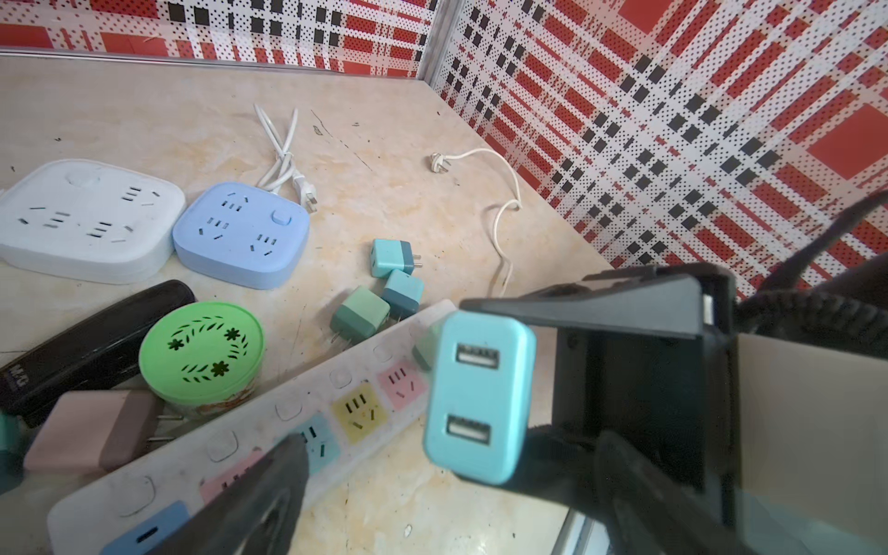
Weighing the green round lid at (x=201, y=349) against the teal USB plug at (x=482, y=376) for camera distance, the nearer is the teal USB plug.
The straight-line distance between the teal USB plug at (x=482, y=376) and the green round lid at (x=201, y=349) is 9 inches.
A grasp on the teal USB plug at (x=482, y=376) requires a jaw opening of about 1 inch.
